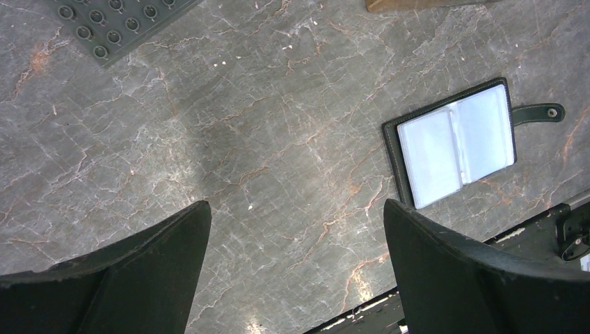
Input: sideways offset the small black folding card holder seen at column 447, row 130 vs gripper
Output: right: 15.7 cm
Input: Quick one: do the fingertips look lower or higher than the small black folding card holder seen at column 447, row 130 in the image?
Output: lower
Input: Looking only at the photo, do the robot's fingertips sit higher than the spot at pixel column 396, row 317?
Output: yes
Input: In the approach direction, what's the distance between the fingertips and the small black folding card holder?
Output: 14.7 cm
